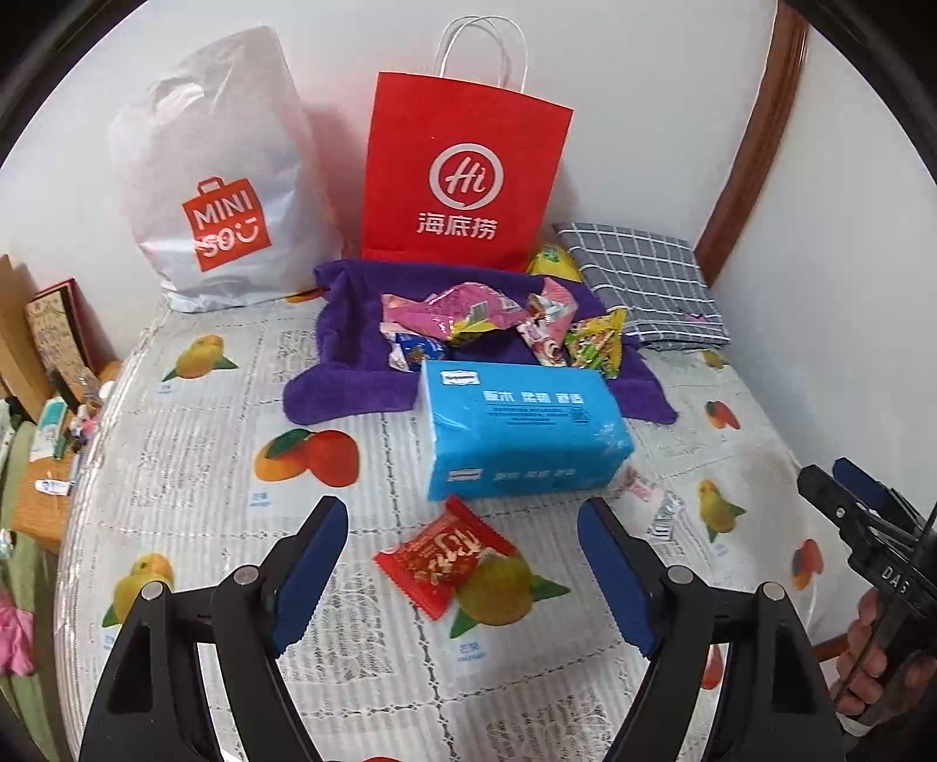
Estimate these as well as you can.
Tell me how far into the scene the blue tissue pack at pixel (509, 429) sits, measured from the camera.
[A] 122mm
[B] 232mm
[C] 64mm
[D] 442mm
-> B
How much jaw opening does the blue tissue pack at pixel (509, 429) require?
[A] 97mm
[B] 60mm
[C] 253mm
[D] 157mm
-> A
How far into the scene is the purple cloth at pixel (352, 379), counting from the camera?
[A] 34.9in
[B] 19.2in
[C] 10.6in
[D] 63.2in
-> C
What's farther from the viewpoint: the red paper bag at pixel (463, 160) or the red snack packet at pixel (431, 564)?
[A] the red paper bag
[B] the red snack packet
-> A
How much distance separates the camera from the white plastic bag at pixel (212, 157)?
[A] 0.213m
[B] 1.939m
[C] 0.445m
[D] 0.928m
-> A
